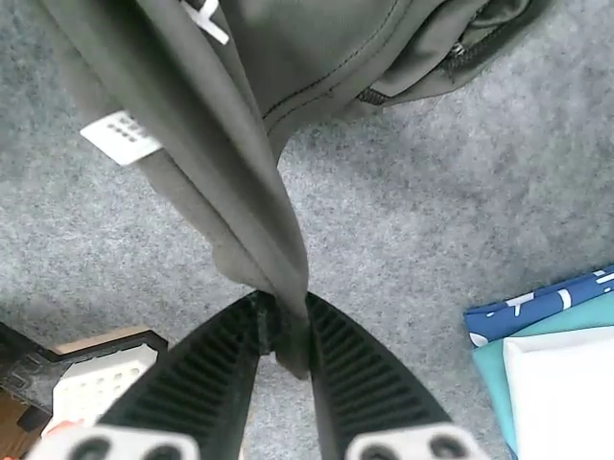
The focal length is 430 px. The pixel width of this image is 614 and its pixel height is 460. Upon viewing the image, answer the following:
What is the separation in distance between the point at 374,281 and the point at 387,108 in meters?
0.094

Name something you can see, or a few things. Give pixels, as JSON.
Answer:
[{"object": "small white label", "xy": [120, 139]}]

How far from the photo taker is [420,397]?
0.089 m

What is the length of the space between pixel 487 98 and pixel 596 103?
5.3 centimetres

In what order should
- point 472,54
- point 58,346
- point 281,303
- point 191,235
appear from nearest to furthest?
1. point 281,303
2. point 472,54
3. point 191,235
4. point 58,346

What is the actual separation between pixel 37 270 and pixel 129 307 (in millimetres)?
51

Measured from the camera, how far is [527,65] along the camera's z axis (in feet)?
0.659

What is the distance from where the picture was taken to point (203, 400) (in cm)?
8.8

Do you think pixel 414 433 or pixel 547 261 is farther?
pixel 547 261

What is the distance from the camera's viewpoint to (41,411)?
265mm

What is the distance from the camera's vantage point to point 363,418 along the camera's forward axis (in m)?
0.084

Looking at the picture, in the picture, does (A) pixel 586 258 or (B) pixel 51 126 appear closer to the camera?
(B) pixel 51 126

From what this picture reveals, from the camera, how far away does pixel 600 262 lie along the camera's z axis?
0.787 ft

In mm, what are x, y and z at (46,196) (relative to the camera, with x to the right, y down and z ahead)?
(-137, -17, 220)

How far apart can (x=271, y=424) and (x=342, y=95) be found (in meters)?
0.208

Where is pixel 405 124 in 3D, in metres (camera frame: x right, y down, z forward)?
(0.043, -0.052, 0.209)

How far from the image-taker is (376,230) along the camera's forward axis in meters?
0.231

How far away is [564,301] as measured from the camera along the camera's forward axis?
9.01 inches
